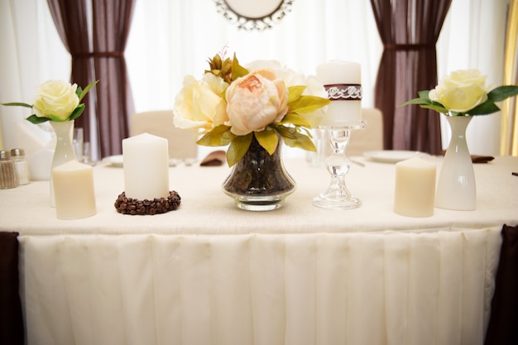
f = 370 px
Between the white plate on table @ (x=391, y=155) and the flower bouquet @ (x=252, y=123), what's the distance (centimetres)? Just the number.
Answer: 74.9
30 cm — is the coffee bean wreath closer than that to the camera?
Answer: nope
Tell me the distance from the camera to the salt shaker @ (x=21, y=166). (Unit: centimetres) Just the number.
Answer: 85.3
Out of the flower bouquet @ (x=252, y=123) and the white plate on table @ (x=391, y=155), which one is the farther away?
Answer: white plate on table
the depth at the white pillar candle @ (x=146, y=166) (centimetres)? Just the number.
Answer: 61.0
